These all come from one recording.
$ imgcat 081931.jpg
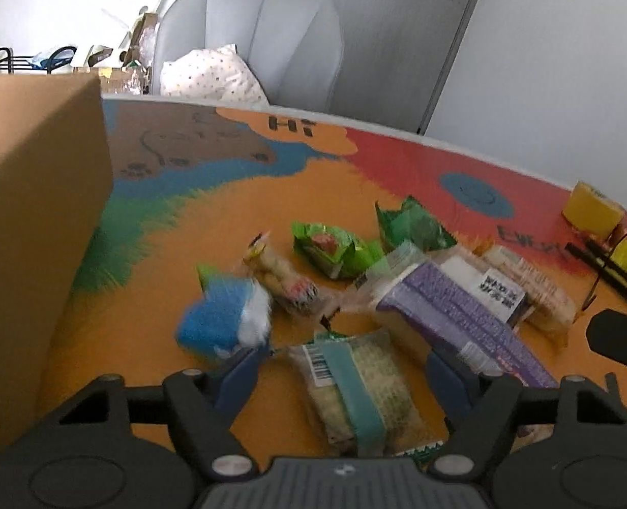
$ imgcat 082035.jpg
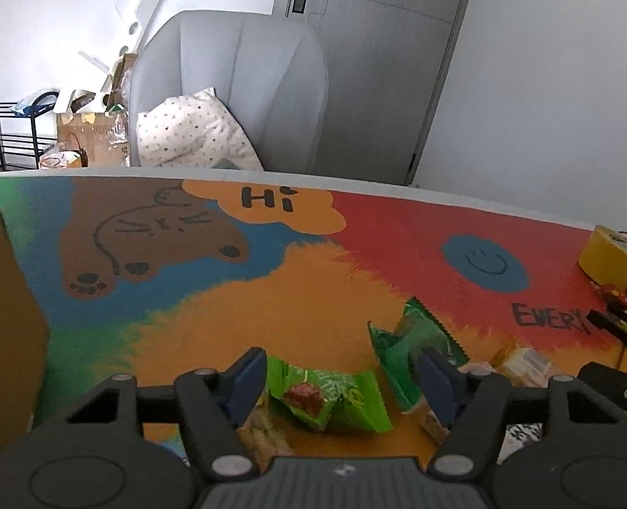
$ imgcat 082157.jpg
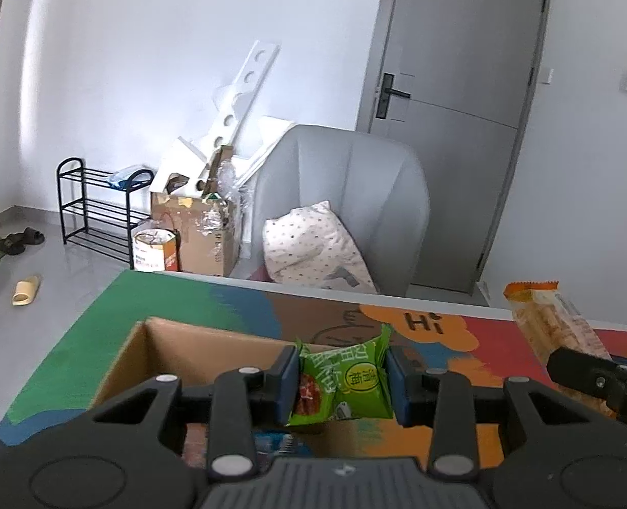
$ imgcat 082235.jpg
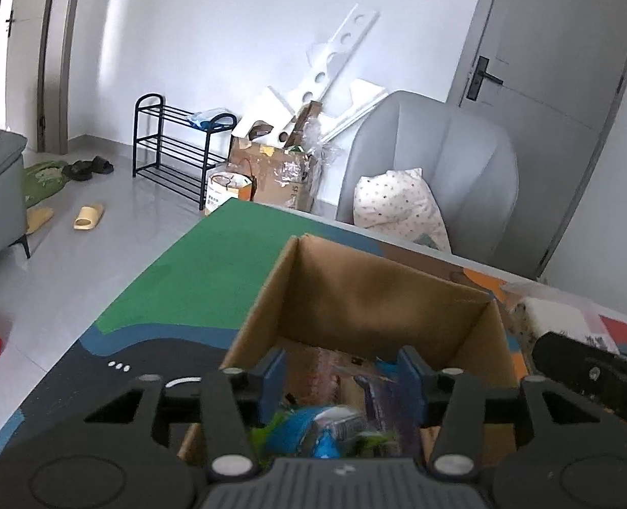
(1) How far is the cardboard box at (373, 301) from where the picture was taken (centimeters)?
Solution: Around 28.1 cm
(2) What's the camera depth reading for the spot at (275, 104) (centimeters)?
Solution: Around 165.1 cm
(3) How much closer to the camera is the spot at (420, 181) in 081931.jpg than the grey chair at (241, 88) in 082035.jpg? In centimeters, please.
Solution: 47.9 cm
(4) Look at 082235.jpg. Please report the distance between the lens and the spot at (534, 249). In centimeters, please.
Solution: Around 190.1 cm
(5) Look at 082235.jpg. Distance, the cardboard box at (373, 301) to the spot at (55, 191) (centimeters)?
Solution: Around 221.9 cm
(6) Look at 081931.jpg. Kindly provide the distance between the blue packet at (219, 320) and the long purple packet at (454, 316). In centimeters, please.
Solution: Around 11.1 cm
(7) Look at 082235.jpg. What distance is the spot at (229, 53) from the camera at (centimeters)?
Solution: Around 186.4 cm
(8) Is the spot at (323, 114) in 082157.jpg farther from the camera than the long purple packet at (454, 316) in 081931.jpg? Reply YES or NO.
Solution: YES
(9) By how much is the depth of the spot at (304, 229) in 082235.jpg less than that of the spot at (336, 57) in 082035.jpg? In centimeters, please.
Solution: 111.1 cm
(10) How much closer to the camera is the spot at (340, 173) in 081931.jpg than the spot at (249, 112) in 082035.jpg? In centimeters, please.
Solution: 52.7 cm
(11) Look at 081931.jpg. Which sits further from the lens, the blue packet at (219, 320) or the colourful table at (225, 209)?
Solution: The colourful table
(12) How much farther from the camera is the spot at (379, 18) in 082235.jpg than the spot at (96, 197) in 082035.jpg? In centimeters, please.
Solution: 126.2 cm
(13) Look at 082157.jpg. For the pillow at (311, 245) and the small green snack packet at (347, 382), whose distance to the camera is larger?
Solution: The pillow
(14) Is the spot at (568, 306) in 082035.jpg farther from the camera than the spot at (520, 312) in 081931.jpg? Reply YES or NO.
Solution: YES
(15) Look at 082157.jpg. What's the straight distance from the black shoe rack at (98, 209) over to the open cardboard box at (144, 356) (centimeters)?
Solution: Around 222.6 cm
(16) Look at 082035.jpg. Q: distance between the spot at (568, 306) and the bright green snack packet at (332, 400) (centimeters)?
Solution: Around 27.5 cm
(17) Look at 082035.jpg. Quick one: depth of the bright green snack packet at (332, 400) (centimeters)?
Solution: Around 17.1 cm
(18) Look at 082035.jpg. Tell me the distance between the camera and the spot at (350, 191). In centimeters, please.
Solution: Around 40.8 cm
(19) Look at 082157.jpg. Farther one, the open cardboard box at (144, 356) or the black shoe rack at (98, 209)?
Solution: The black shoe rack
